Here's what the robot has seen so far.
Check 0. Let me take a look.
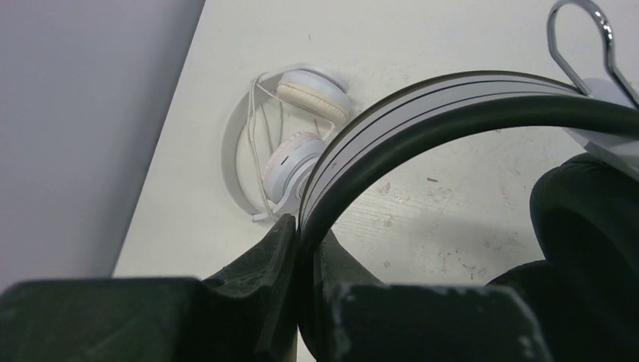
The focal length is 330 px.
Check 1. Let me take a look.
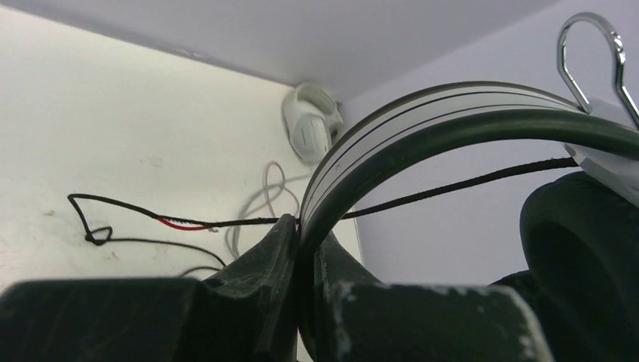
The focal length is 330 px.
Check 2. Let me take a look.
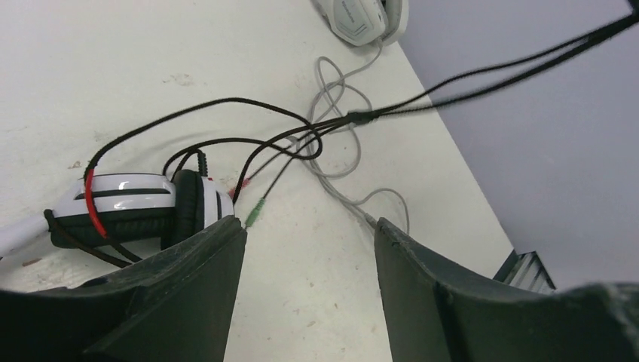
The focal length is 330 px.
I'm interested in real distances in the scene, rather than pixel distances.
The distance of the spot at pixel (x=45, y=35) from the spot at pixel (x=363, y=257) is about forty-five centimetres.
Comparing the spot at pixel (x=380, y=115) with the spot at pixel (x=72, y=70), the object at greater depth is the spot at pixel (x=380, y=115).
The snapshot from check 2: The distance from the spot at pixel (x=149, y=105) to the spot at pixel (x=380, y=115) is thirty-eight centimetres.
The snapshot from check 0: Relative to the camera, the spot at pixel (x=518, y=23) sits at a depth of thirty-nine centimetres.
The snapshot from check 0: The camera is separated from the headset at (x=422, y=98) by ten centimetres.
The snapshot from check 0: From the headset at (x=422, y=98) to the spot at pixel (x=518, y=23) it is thirty-nine centimetres.
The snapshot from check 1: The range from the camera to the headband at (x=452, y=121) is eight centimetres.
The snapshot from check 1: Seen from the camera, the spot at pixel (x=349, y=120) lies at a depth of ninety-eight centimetres.
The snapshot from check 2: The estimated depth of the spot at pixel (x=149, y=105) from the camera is thirty-seven centimetres.
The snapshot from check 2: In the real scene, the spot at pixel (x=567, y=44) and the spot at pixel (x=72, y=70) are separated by seventy-five centimetres, point to point.
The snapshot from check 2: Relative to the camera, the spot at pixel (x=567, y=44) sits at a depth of fifty-seven centimetres.
